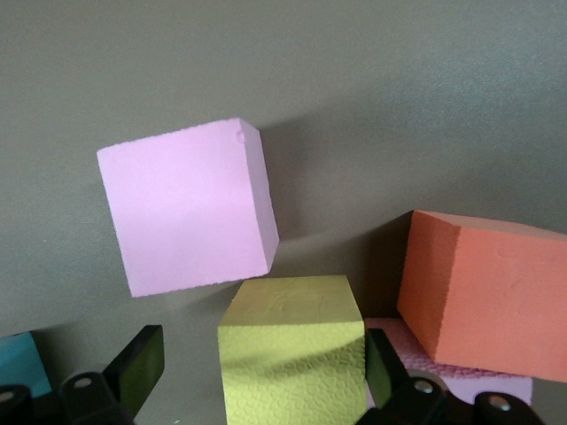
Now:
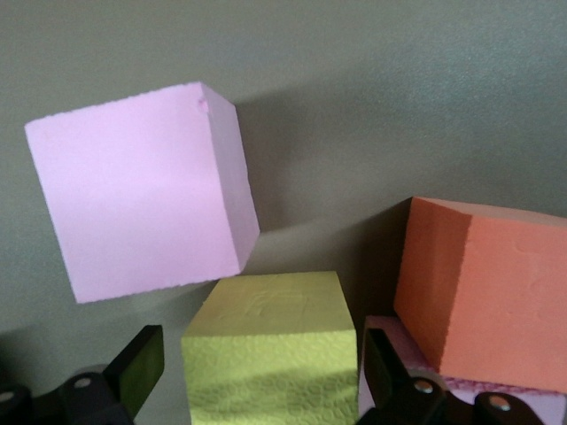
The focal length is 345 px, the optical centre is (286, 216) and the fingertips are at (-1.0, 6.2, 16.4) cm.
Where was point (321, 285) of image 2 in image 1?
[333, 286]
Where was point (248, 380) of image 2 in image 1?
[273, 363]
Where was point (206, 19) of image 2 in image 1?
[237, 59]
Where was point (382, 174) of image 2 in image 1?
[386, 190]
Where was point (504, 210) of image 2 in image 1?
[492, 222]
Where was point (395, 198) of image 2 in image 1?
[398, 211]
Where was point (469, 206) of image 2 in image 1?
[461, 219]
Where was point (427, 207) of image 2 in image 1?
[425, 219]
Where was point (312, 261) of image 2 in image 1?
[325, 266]
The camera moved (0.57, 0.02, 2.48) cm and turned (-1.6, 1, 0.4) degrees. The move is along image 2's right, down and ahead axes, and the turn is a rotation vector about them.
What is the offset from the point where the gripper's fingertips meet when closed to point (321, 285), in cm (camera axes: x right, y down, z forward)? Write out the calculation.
Match in image 1: (333, 286)
Lens distortion: small
Corrected for the turn = (333, 286) rotated by (1.6, -1, -0.4) degrees = (327, 276)
Parallax in y = 276 - 285 = -9 px, too small to triangulate
Estimated depth ≈ 15.8 cm
Right of the camera = (x - centre x) · depth / focal length = (321 - 286) · 15.8 / 345 = 1.6 cm
Down from the camera = (y - centre y) · depth / focal length = (285 - 216) · 15.8 / 345 = 3.2 cm
Offset = (right, down, depth) - fingertips = (1.6, 3.2, 15.8) - (-1.0, 6.2, 16.4) = (2.6, -3.0, -0.6) cm
Between the fingers? no
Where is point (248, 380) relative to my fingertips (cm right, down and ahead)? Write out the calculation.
Match in image 1: (273, 363)
Lens distortion: small
Corrected for the turn = (273, 363) rotated by (1.6, -1, -0.4) degrees = (268, 352)
Parallax in y = 352 - 380 = -28 px
Pixels from centre = 352 - 216 = 136 px
Depth = (focal length · move down - pixels from centre · move ahead) / parallax = (345 · 0.02 - 136 · 2.48) / (-28) = (6.9 - 337.28) / (-28) = -330.38 / (-28) = 11.8 cm
Right of the camera = (x - centre x) · depth / focal length = (248 - 286) · 11.8 / 345 = -1.3 cm
Down from the camera = (y - centre y) · depth / focal length = (380 - 216) · 11.8 / 345 = 5.6 cm
Offset = (right, down, depth) - fingertips = (-1.3, 5.6, 11.8) - (-1.0, 6.2, 16.4) = (-0.3, -0.6, -4.6) cm
Between the fingers? maybe
